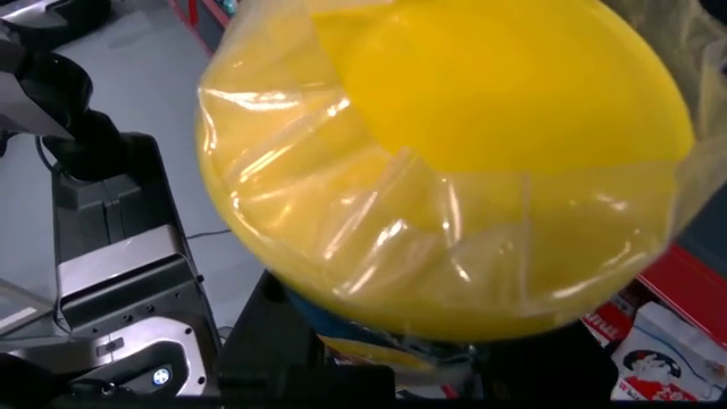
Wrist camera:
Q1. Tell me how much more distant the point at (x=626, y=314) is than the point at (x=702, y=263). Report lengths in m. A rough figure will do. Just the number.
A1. 0.34

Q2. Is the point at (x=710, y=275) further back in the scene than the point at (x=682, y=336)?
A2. no

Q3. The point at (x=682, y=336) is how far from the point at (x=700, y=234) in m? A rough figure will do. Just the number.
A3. 0.41

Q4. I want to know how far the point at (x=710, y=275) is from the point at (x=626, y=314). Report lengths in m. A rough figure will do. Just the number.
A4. 0.41

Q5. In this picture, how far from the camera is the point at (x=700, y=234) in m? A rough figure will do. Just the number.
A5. 0.29

